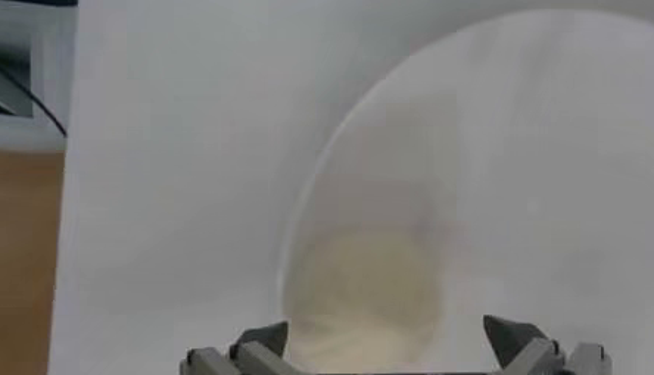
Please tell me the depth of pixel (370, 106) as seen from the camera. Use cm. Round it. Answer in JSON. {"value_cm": 25}
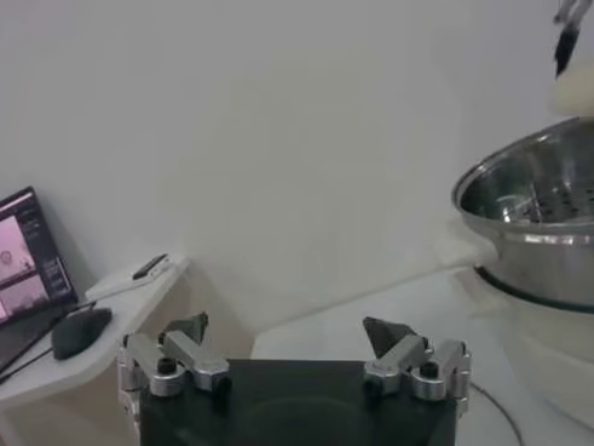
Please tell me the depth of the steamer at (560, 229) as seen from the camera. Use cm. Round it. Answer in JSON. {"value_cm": 29}
